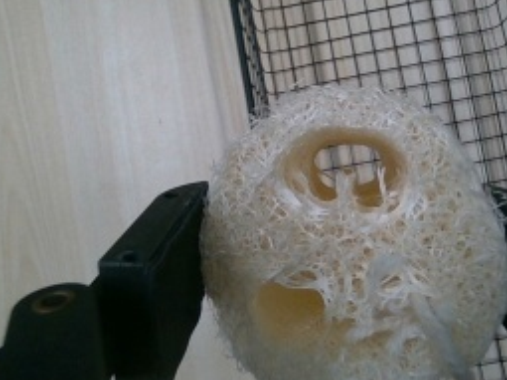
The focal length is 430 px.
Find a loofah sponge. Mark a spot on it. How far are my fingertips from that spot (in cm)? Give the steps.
Where the fingertips would meet: at (333, 212), depth ≈ 11.2 cm
Loofah sponge: at (356, 267), depth ≈ 7.8 cm
Ahead = object depth - fingertip depth = 7.8 - 11.2 = -3.4 cm
Right of the fingertips ≈ 0.2 cm
Down from the fingertips ≈ 0.8 cm
Distance = √(ahead² + right² + down²) = √((-3.4)² + 0.2² + 0.8²) = 3.5 cm
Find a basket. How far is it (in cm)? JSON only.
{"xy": [442, 20], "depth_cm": 26.0}
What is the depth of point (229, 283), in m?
0.084
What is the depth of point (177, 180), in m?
0.268
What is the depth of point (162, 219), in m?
0.081
